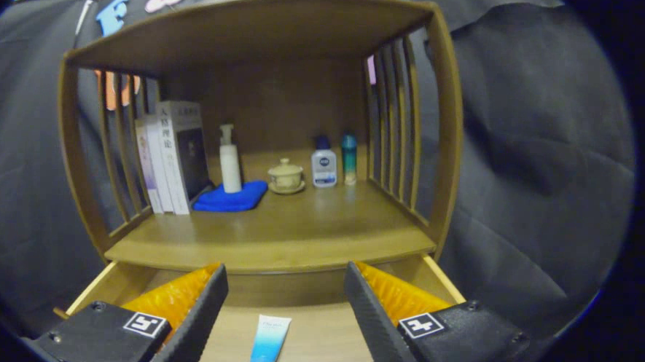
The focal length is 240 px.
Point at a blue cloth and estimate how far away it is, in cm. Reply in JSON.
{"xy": [215, 202], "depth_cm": 48.6}
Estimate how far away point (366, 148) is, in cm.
59.7
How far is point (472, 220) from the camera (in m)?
0.67
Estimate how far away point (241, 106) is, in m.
0.57
